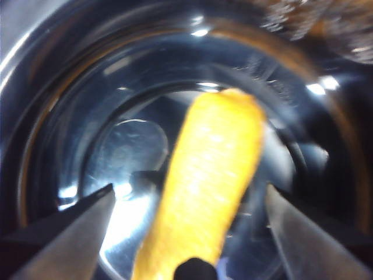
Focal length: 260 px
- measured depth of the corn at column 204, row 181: 4 in
